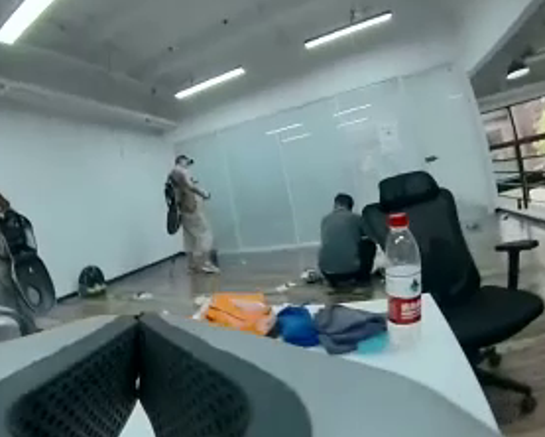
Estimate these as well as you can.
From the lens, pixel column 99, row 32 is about 325 cm away.
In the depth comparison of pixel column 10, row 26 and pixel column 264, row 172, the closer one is pixel column 10, row 26.
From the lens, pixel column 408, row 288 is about 57 cm away.
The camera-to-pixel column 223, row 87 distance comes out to 554 cm.
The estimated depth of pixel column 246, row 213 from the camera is 566 cm.
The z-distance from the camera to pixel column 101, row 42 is 350 cm.
